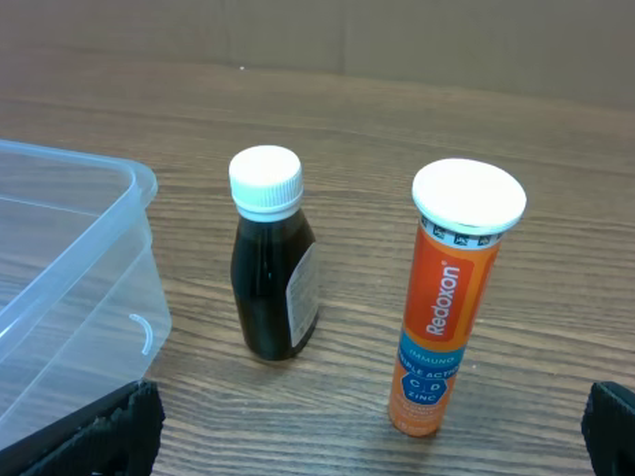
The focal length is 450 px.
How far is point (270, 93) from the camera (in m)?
0.51
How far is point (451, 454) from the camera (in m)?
0.21
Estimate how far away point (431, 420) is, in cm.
20.5
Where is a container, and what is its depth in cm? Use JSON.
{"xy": [469, 196], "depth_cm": 13.2}
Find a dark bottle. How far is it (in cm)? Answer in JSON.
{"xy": [274, 265], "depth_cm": 20.0}
